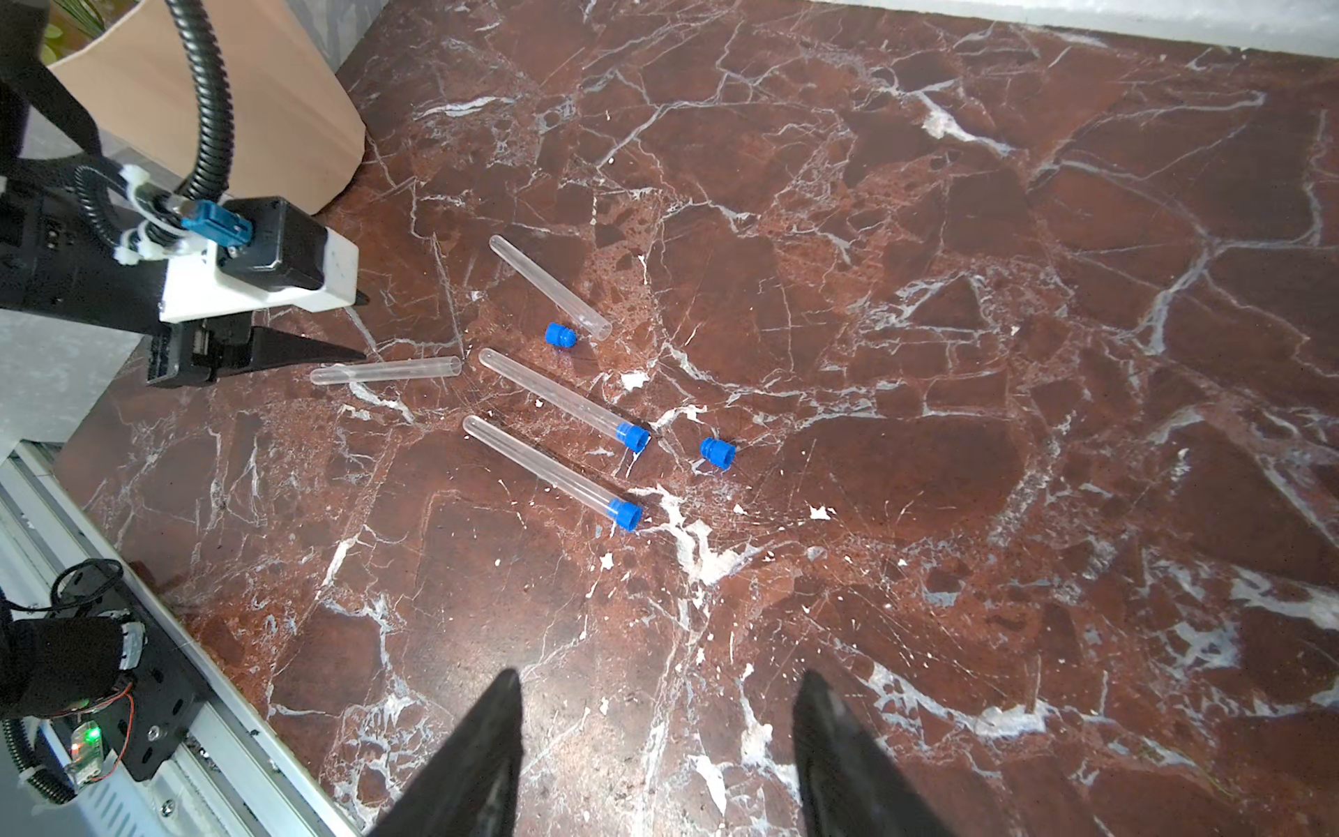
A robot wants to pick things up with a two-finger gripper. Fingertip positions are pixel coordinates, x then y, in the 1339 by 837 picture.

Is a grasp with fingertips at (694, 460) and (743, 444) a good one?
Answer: Yes

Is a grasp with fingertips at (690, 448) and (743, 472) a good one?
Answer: Yes

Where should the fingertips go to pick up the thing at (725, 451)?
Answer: [[707, 480], [729, 430]]

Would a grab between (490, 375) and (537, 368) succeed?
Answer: No

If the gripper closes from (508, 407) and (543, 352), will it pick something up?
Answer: Yes

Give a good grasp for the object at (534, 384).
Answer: [[531, 409], [554, 368]]

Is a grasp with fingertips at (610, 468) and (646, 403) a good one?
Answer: Yes

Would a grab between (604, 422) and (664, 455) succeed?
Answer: No

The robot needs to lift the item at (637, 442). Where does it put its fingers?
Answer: [[621, 462], [644, 414]]

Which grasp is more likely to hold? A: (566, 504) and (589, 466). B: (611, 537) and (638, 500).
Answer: A

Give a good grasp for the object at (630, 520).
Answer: [[534, 491], [559, 445]]

